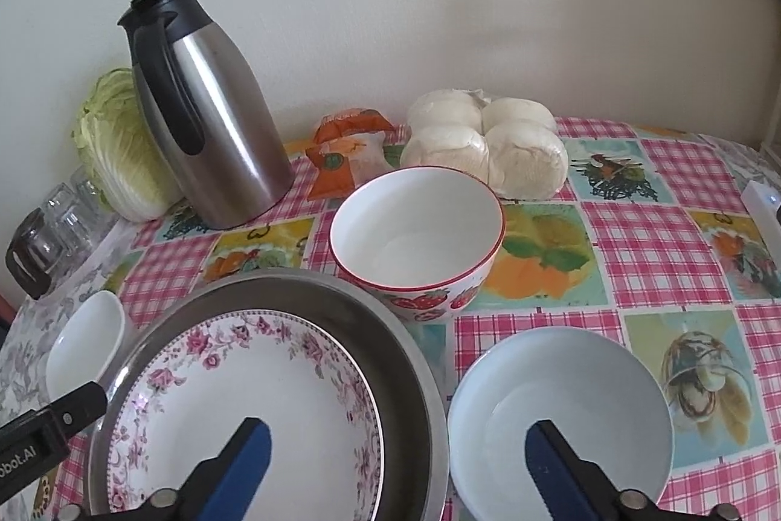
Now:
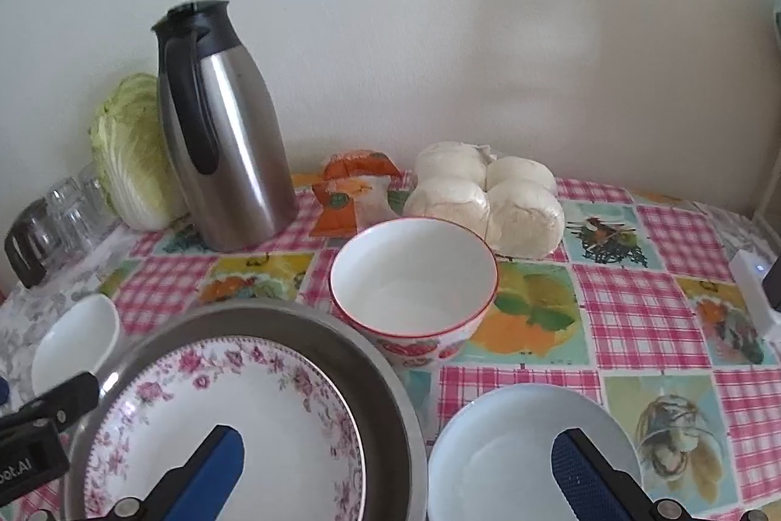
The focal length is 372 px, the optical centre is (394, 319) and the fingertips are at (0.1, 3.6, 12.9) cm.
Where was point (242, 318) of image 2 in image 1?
[244, 291]
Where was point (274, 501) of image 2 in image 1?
[296, 474]
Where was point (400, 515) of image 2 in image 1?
[423, 477]
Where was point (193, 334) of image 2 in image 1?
[197, 315]
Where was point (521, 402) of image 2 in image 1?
[541, 348]
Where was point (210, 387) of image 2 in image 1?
[221, 366]
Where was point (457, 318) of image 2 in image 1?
[466, 265]
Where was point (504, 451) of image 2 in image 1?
[526, 401]
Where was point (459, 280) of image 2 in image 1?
[464, 226]
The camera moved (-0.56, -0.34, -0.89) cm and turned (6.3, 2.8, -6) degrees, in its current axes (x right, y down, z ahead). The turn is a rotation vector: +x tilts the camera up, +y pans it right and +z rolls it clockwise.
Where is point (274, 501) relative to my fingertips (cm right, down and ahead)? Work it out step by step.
Same point in image 1: (296, 474)
Lens distortion: too large to triangulate
Estimated depth ≈ 18.4 cm
Right of the camera ≈ -6.8 cm
Down from the camera ≈ 10.3 cm
Offset = (right, down, depth) - fingertips = (-6.8, 10.3, 18.4) - (0.1, 3.6, 12.9) = (-6.9, 6.7, 5.5) cm
Would the fingertips close on that exact spot? no
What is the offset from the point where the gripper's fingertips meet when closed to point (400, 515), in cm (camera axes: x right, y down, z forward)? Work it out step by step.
Same point in image 1: (423, 477)
Lens distortion: noticeable, but triangulation still works here
Without the rotation = (423, 477) rotated by (-6.3, -2.8, 6) degrees = (386, 529)
Parallax in x = 386 - 400 = -14 px
Pixels from centre = 386 - 394 = -8 px
Depth = (focal length * move right - pixels from centre * move ahead) / parallax = (372 * (-0.56) - (-8) * (-0.89)) / (-14) = (-208.32 - 7.12) / (-14) = -215.44 / (-14) = 15.4 cm
Right of the camera ≈ 0.3 cm
Down from the camera ≈ 9.0 cm
Offset = (right, down, depth) - fingertips = (0.3, 9.0, 15.4) - (0.1, 3.6, 12.9) = (0.2, 5.4, 2.5) cm
Would the fingertips close on that exact spot? no
